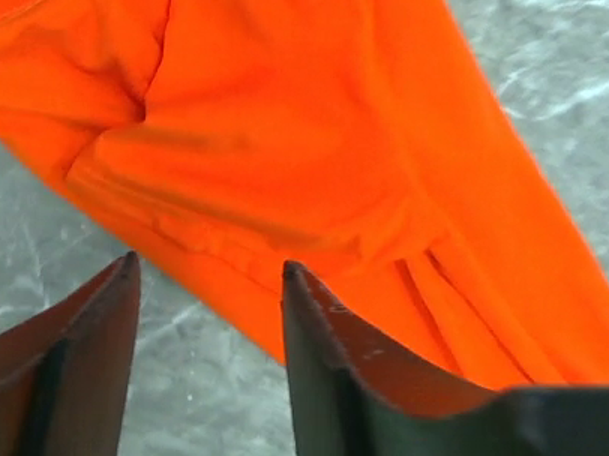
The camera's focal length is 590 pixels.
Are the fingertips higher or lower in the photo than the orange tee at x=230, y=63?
The fingertips are lower in the photo.

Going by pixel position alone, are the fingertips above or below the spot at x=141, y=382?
The fingertips appear above the spot at x=141, y=382 in the photo.

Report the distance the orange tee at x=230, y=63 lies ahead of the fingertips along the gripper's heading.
The along-axis distance from the fingertips to the orange tee at x=230, y=63 works out to 138 mm.

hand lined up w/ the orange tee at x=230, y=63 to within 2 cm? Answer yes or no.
No

